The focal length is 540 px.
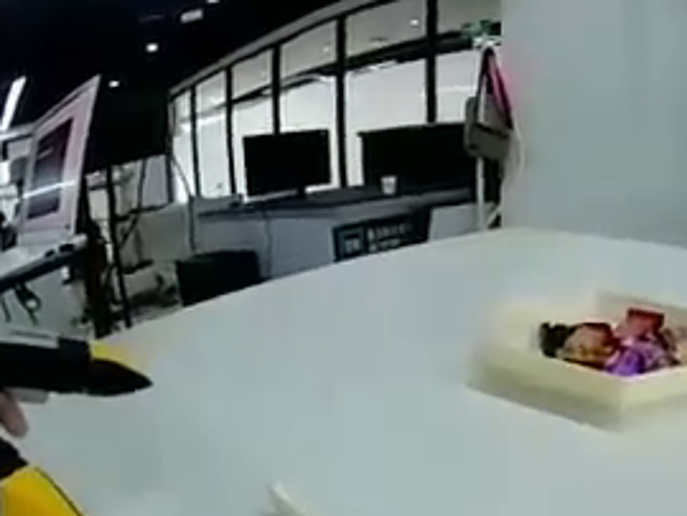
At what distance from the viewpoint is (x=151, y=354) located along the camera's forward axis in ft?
1.815

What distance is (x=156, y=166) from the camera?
5.950 meters

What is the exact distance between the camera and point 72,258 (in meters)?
0.717

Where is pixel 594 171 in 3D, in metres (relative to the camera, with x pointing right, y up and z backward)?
(1.212, 0.491, -2.484)

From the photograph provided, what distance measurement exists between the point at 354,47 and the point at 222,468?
4.410 m

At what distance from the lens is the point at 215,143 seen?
5.878m

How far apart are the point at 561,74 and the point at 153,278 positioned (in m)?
3.525

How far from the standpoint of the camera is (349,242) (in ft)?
7.680

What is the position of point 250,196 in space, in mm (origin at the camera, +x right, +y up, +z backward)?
(-499, 339, -2833)

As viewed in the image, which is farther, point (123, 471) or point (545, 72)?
point (545, 72)

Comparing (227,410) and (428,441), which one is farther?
(227,410)

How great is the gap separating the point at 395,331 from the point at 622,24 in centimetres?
250.1

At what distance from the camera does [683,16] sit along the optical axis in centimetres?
207.0

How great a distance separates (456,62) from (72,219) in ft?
11.167

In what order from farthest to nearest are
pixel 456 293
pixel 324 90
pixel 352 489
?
pixel 324 90
pixel 456 293
pixel 352 489

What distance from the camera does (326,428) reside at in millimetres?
337

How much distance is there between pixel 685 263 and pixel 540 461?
705 millimetres

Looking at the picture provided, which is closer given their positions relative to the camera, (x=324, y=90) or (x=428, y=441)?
(x=428, y=441)

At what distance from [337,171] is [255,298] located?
12.838ft

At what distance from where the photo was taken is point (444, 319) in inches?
21.48

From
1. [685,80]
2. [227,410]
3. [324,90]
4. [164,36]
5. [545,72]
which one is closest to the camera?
[227,410]

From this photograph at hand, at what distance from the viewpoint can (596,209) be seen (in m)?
2.503

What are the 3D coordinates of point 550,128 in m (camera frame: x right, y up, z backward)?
(1.005, 0.713, -2.577)
